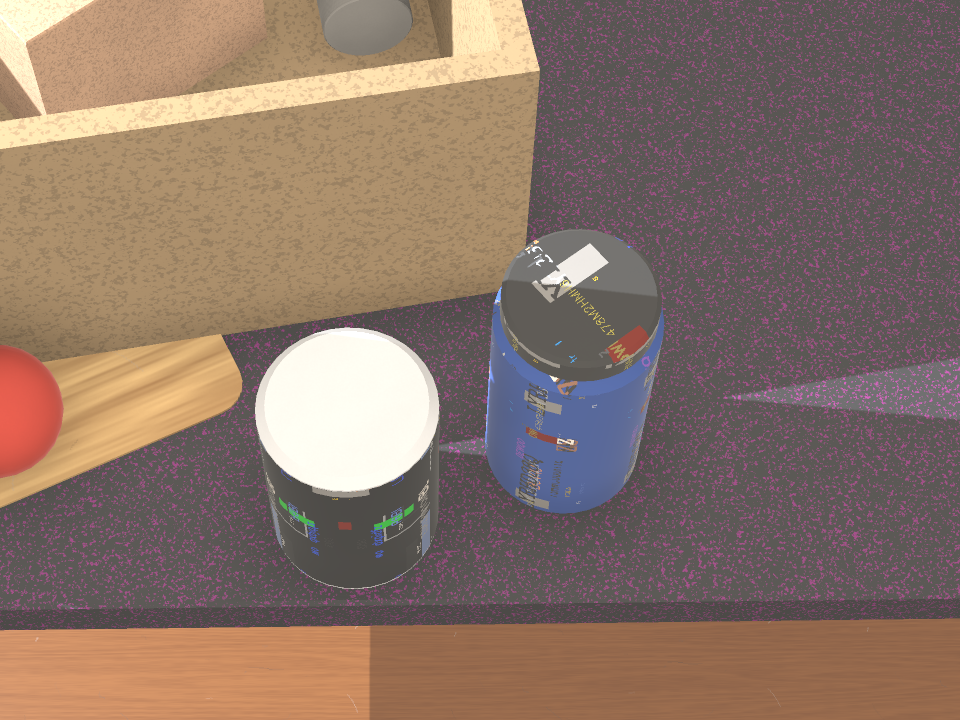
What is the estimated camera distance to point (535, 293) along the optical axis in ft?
2.47

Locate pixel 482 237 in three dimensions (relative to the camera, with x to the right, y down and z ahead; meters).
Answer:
(0.001, -0.056, 0.870)

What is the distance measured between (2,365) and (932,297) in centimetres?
43.8

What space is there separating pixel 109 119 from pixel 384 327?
0.20 meters

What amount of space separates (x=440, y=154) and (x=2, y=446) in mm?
227

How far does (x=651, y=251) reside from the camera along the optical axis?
92.9 centimetres

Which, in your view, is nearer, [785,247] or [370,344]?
[370,344]

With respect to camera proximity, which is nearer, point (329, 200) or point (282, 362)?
point (282, 362)

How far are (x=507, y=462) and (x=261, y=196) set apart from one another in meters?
0.16

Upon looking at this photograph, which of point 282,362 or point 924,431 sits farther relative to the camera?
point 924,431

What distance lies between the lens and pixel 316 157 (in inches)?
31.10

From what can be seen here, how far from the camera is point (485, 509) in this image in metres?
0.86

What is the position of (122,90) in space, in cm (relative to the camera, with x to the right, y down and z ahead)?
(-17.4, -13.1, 92.7)

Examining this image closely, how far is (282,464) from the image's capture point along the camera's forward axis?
2.461ft

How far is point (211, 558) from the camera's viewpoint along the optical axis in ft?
2.77

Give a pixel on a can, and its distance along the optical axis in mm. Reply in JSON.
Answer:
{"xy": [350, 455], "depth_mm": 749}

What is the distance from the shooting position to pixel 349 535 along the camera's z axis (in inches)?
30.87

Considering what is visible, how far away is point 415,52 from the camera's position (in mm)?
980
